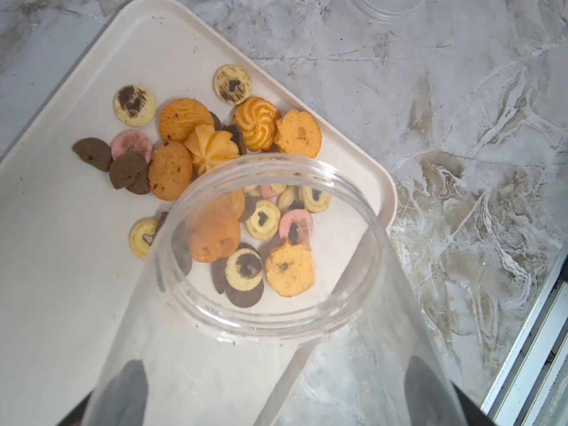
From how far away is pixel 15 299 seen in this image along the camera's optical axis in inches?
8.52

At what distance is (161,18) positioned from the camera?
233mm

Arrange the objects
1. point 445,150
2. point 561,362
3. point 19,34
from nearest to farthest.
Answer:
point 19,34 < point 445,150 < point 561,362

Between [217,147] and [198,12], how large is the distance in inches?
4.51

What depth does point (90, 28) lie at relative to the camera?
0.23 meters

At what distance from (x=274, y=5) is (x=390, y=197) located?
185 mm

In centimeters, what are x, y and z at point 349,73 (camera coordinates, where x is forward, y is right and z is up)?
(26.4, 5.8, 11.6)

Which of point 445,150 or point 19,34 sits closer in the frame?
point 19,34

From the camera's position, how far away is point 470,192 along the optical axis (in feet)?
0.94

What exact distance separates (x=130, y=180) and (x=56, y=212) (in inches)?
2.36

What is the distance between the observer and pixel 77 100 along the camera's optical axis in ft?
0.73

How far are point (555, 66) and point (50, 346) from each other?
509 mm

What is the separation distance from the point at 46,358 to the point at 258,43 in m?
0.28

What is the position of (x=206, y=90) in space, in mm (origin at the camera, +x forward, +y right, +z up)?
(240, -63, 94)

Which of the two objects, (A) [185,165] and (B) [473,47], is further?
(B) [473,47]

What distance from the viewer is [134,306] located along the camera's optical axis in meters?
0.23

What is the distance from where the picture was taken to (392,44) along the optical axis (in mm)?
271

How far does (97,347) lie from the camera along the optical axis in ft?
0.74

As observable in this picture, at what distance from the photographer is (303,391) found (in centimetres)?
25.4

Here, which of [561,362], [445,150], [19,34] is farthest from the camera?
[561,362]

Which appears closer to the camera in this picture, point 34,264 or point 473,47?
point 34,264

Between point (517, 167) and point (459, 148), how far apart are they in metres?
0.07

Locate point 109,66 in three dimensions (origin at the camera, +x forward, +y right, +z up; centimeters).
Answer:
(22.6, -13.6, 10.7)
